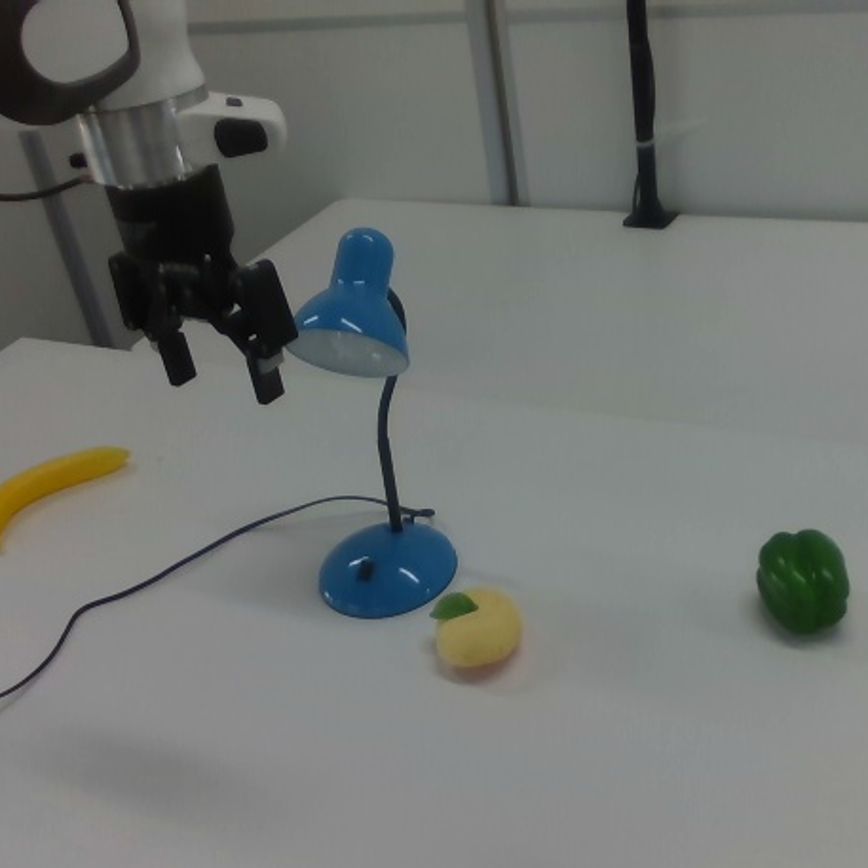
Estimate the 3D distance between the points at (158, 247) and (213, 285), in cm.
4.4
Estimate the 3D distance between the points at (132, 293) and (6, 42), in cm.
25.1
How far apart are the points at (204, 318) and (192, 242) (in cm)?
6.4
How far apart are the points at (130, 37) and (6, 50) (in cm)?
8.0
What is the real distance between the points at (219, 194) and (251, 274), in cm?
6.0
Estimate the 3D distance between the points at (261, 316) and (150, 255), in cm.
8.2
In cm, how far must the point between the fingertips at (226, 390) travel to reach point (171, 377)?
4.7
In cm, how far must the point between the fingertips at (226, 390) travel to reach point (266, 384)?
5.5
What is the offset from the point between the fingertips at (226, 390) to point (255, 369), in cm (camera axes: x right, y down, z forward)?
3.2, -1.2, -4.8
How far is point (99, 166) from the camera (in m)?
0.734
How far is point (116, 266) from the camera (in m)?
0.830
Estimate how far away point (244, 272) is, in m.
0.765
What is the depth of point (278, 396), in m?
0.831
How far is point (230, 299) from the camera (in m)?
0.804
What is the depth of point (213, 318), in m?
0.794
